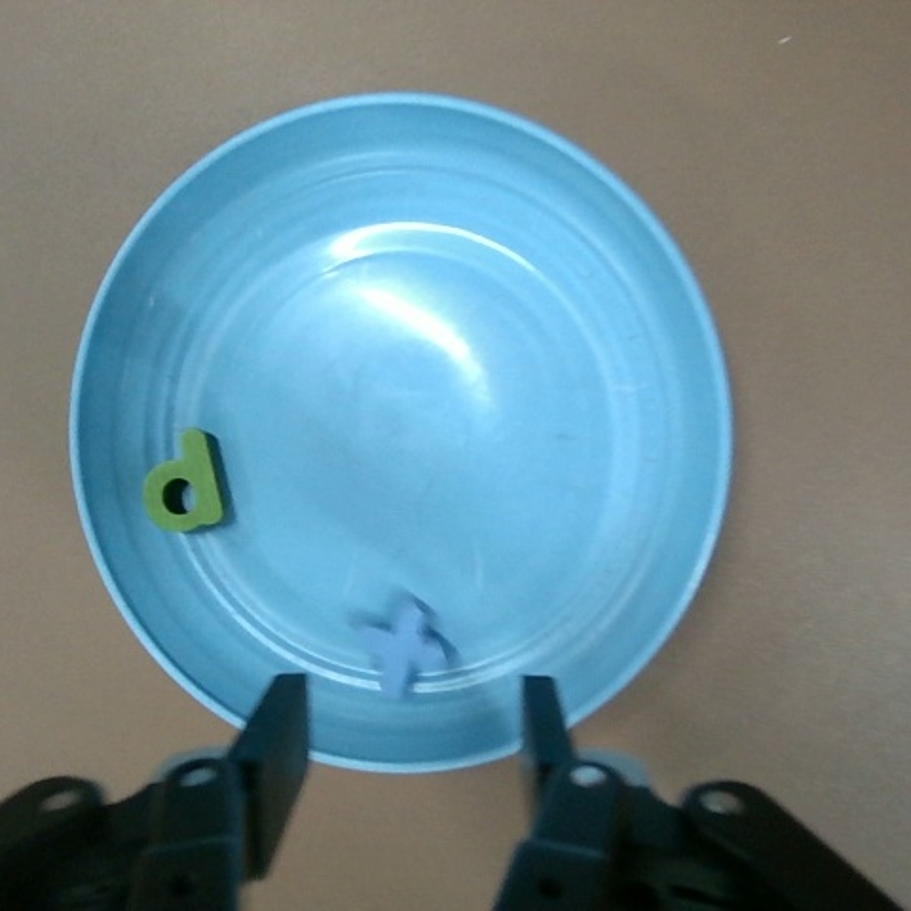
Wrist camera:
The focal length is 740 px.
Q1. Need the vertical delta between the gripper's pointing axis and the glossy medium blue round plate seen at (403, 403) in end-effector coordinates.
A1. up 3.0 in

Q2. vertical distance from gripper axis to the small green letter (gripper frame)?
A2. up 1.7 in

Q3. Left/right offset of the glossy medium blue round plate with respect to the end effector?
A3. left 0.3 in

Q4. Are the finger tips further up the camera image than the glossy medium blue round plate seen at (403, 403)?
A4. no

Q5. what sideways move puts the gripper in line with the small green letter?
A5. left 3.2 in

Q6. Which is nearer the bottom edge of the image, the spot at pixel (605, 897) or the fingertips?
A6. the spot at pixel (605, 897)

